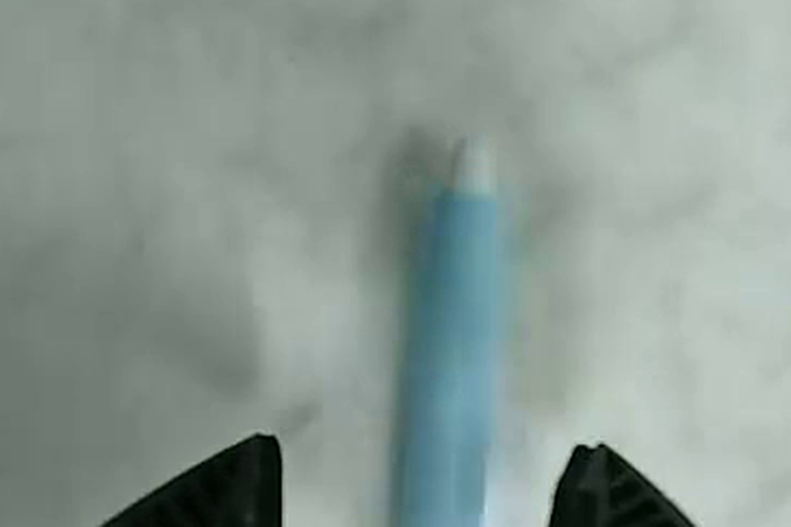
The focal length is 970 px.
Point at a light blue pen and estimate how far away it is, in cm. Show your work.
Location: (447, 452)
Endpoints: (392, 498), (484, 507)
Size in pixels = sqrt((484 - 392)^2 + (507 - 498)^2) = 92 px
Real size ≈ 1.6 cm
Distance from the camera = focal length * real size / size in pixels = 970 * 1.6 / 92 = 16.9 cm
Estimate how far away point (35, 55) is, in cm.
14.6
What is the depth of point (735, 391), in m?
0.160
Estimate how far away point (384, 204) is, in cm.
15.2
